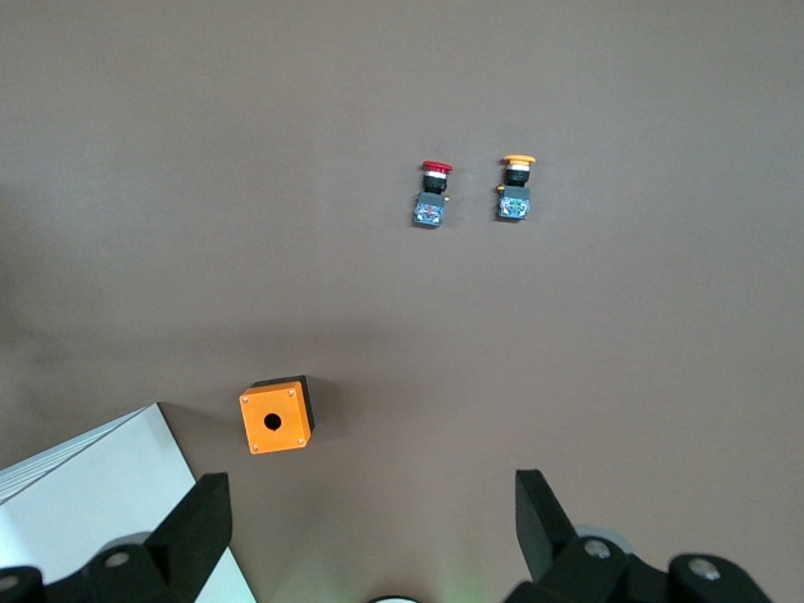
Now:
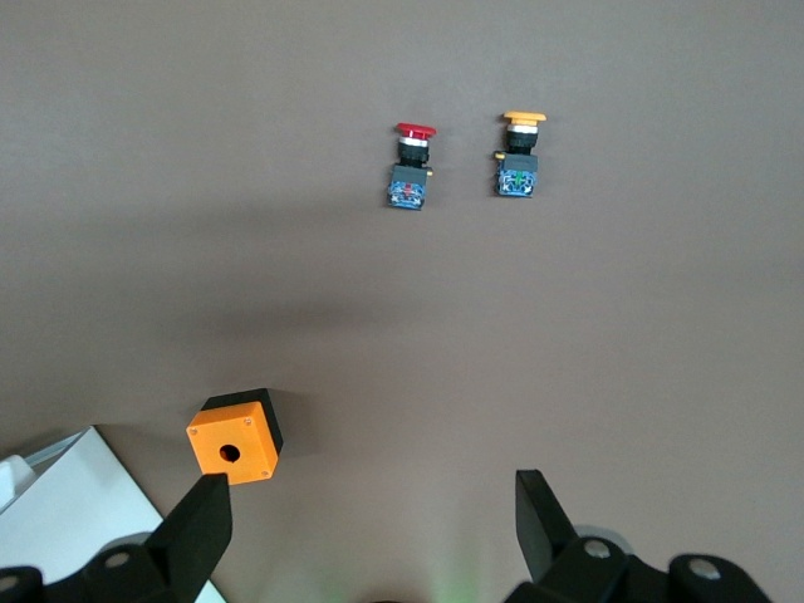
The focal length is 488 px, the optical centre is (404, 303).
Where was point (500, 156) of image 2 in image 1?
[501, 188]
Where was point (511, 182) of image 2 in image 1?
[510, 207]
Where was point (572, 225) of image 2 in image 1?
[559, 245]
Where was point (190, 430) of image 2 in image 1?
[242, 399]
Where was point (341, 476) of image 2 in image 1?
[362, 462]
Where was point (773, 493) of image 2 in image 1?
[754, 499]
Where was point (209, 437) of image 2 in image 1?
[257, 406]
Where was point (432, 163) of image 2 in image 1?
[449, 193]
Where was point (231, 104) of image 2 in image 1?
[300, 146]
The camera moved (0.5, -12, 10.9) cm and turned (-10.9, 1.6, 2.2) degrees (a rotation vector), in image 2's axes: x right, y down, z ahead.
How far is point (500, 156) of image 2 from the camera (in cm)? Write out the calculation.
In image 1: (501, 188)
Lens distortion: small
With the camera's turn undone = (501, 188) rotated by (10.9, -1.6, -2.2) degrees = (486, 81)
Parallax in y = 81 - 156 = -75 px
Pixels from centre = 81 - 303 = -222 px
Depth = (focal length * move down - pixels from centre * move ahead) / parallax = (488 * (-12) - (-222) * 10.9) / (-75) = (-5856 - (-2419.8)) / (-75) = -3436.2 / (-75) = 45.8 cm
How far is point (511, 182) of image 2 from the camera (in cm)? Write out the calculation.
In image 1: (510, 207)
Lens distortion: small
With the camera's turn undone = (510, 207) rotated by (10.9, -1.6, -2.2) degrees = (496, 102)
Parallax in y = 102 - 182 = -80 px
Pixels from centre = 102 - 303 = -201 px
Depth = (focal length * move down - pixels from centre * move ahead) / parallax = (488 * (-12) - (-201) * 10.9) / (-80) = (-5856 - (-2190.9)) / (-80) = -3665.1 / (-80) = 45.8 cm
